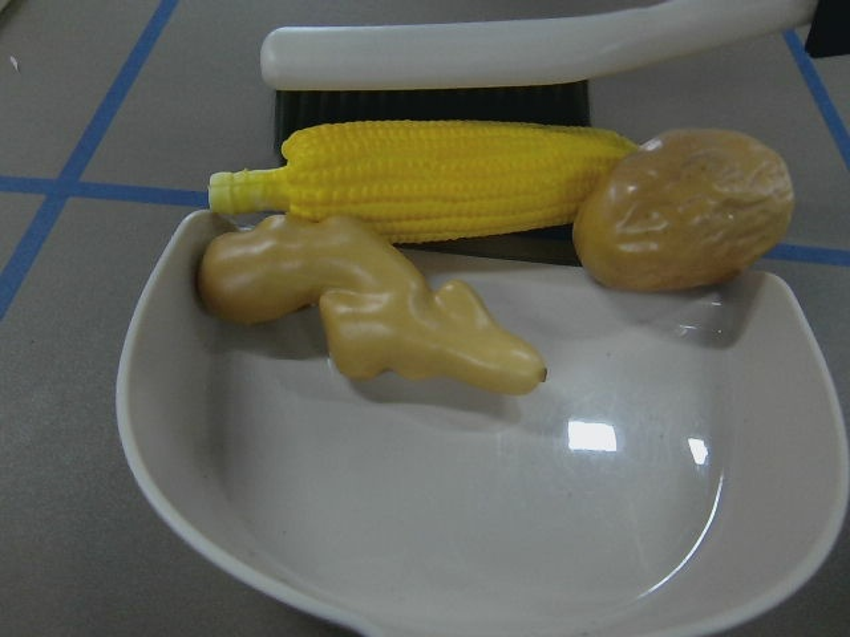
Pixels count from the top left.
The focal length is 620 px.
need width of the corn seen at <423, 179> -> 4.6 centimeters
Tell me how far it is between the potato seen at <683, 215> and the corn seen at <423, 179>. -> 9.6 centimeters
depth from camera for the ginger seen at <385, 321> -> 21.2 centimeters
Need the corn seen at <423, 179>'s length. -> 15.0 centimeters
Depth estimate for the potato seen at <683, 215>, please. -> 22.4 centimeters
